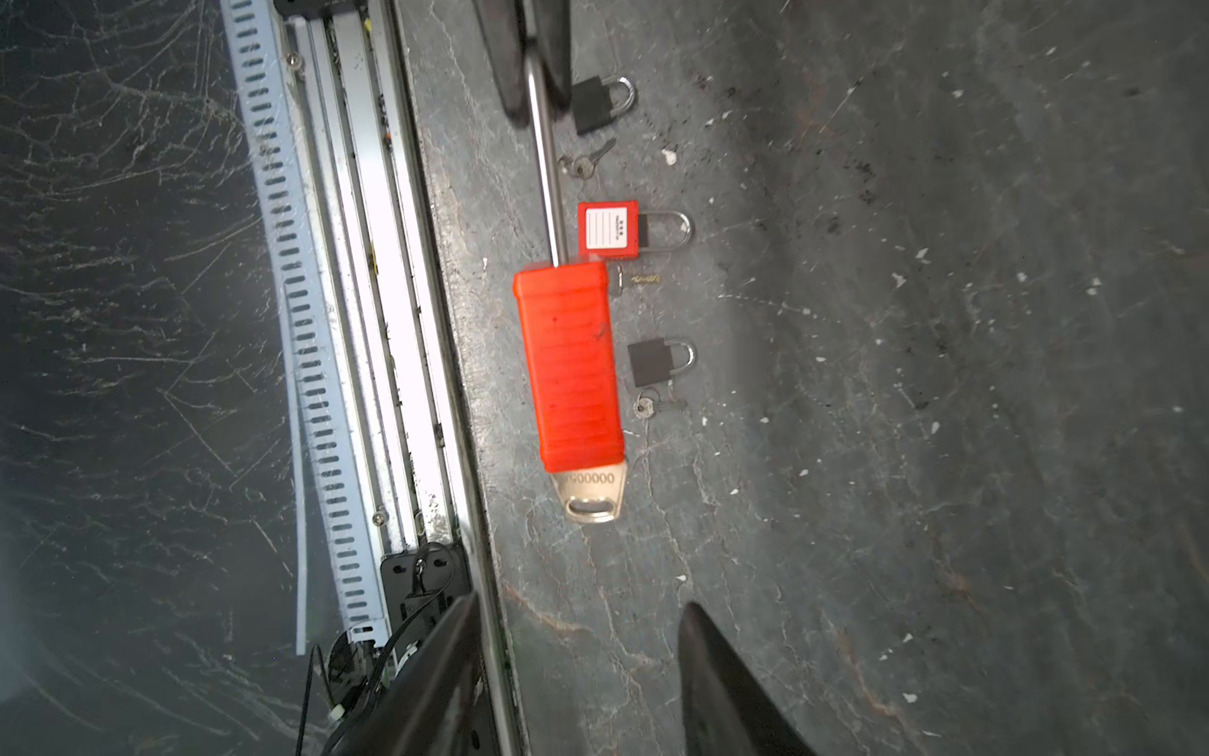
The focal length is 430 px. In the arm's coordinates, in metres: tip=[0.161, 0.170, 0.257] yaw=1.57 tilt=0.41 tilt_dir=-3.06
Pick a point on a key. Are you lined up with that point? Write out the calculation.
Key: pixel (585, 164)
Spot straight below the gripper: (585, 425)
Offset right in the image ≈ 0.001 m
Offset up in the image ≈ 0.194 m
Image right, in the arm's axes = (cos(yaw), sin(yaw)) = (cos(1.57), sin(1.57)) = (0.001, 1.000)
Image up, in the arm's axes = (-sin(yaw), cos(yaw)) = (-1.000, 0.001)
Move = offset right · image right + offset up · image up = 0.001 · (0.001, 1.000) + 0.194 · (-1.000, 0.001) = (-0.194, 0.001) m
New position = tip + move = (0.161, 0.170) + (-0.194, 0.001) = (-0.033, 0.171) m
Distance to move = √((-0.194)² + 0.001²) = 0.194 m
Lined up (within 0.02 m)? 0.194 ≥ 0.02, so no
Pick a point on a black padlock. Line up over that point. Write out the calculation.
Black padlock: pixel (594, 108)
Spot straight below the gripper: (585, 425)
Offset right in the image ≈ 0.007 m
Offset up in the image ≈ 0.228 m
Image right, in the arm's axes = (cos(yaw), sin(yaw)) = (cos(1.57), sin(1.57)) = (0.001, 1.000)
Image up, in the arm's axes = (-sin(yaw), cos(yaw)) = (-1.000, 0.001)
Move = offset right · image right + offset up · image up = 0.007 · (0.001, 1.000) + 0.228 · (-1.000, 0.001) = (-0.228, 0.007) m
New position = tip + move = (0.161, 0.170) + (-0.228, 0.007) = (-0.067, 0.177) m
Distance to move = √((-0.228)² + 0.007²) = 0.228 m
Lined up already (within 0.02 m)? 0.228 ≥ 0.02, so no
